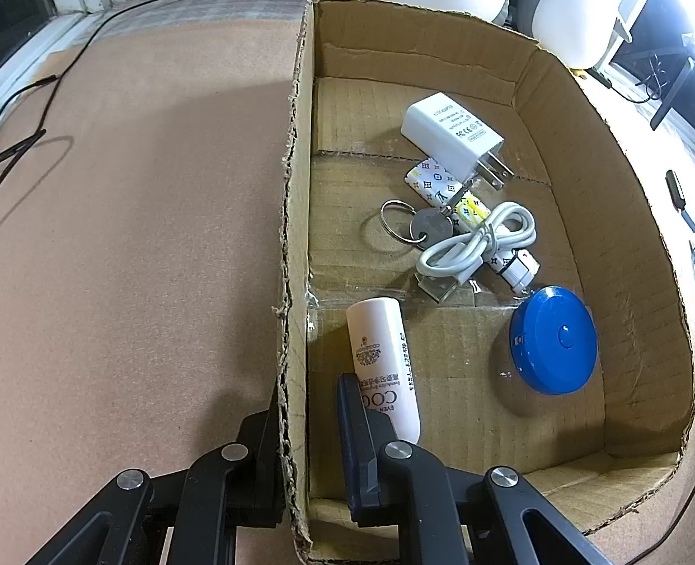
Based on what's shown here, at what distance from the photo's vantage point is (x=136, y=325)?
0.434ft

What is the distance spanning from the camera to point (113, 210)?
0.501 ft

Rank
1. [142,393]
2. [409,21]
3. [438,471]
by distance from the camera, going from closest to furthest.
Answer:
1. [438,471]
2. [142,393]
3. [409,21]

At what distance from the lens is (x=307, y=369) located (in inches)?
4.98

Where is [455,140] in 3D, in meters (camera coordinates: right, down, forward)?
(0.055, -0.072, 0.159)

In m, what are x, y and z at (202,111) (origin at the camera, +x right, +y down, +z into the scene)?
(-0.090, -0.110, 0.188)

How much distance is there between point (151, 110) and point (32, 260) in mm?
125

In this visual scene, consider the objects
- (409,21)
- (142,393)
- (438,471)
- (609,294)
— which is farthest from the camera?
(409,21)

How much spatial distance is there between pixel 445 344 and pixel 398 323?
0.034 metres

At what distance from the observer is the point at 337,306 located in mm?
144

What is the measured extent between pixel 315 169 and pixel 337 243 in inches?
1.79

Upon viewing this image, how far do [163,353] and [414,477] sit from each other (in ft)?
0.372

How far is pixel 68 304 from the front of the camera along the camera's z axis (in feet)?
0.426

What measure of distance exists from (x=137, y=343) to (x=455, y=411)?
0.139 m

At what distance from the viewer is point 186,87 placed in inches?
7.77

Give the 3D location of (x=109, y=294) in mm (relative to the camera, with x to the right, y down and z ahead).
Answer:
(-112, 5, 136)

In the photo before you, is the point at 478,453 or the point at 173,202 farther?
the point at 173,202

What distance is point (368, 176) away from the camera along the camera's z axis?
0.568 feet

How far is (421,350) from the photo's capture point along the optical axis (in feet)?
0.457

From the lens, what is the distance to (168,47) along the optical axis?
0.221 metres

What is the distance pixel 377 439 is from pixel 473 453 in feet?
0.222

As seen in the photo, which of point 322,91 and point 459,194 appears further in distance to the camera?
point 322,91

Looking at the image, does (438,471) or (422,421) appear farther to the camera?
(422,421)
